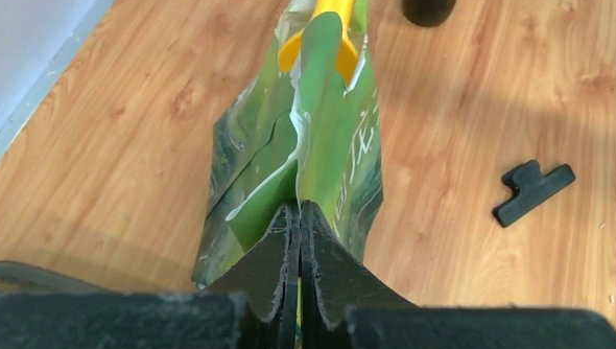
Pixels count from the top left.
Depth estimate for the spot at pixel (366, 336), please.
Roughly 1.3 inches.
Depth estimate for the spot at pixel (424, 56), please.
Roughly 21.1 inches.
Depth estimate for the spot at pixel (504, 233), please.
Roughly 18.0 inches.
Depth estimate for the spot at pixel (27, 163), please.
Roughly 18.8 inches.
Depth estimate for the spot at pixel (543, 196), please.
Roughly 18.2 inches.
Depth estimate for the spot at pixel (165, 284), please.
Roughly 17.0 inches.
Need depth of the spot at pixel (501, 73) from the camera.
Roughly 20.8 inches.
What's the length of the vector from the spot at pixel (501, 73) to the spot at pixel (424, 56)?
Roughly 3.6 inches.
